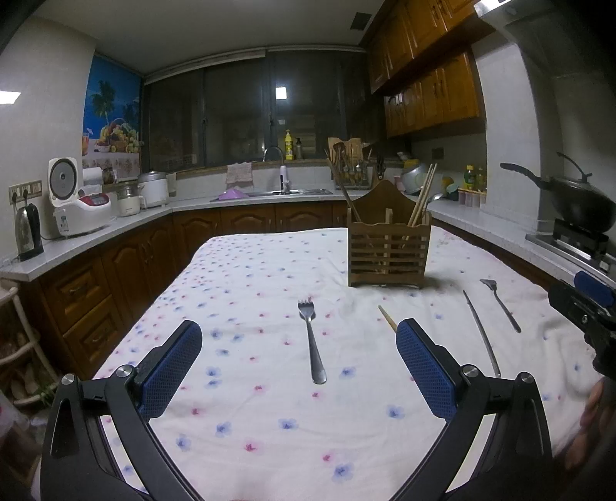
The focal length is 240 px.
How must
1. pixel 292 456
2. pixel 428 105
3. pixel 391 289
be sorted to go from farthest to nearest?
pixel 428 105, pixel 391 289, pixel 292 456

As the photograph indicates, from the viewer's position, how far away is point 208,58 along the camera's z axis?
5.294ft

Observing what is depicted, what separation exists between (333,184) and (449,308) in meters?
1.698

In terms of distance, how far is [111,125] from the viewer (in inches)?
52.84

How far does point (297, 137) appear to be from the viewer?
1.933 metres

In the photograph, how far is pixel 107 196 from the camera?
3.036 ft

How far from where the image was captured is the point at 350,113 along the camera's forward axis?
1.854 meters

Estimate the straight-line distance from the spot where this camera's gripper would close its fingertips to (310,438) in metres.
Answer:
0.122

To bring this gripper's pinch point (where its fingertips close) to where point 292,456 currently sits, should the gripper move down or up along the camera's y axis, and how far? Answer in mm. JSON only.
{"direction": "down", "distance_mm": 126}

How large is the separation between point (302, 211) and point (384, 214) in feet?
3.444

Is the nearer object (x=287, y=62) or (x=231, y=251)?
(x=231, y=251)

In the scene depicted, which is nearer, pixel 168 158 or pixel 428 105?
pixel 428 105

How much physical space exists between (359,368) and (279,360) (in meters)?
0.089

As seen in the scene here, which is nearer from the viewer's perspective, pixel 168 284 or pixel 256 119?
pixel 168 284

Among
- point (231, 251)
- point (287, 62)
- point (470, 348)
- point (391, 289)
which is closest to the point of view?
point (470, 348)

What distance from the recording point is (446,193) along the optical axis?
1275mm

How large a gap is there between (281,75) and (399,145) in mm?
1296

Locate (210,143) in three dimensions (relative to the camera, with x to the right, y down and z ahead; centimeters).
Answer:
(-80.9, -102.3, 195.0)

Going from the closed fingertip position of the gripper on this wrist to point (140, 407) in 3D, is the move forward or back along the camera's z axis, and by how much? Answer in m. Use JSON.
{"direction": "back", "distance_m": 0.078}

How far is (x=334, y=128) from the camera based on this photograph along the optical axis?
1906 millimetres

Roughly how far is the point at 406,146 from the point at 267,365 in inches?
89.84

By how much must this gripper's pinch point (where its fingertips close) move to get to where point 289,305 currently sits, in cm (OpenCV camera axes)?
(-1.1, 4.6, 23.1)

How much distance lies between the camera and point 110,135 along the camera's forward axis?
136.2 cm

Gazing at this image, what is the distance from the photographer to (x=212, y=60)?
5.347 feet

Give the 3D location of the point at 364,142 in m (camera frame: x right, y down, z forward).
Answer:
(0.612, -0.994, 1.918)

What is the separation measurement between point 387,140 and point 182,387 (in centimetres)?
228.3

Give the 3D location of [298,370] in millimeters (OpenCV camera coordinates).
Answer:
(2, 126, 234)
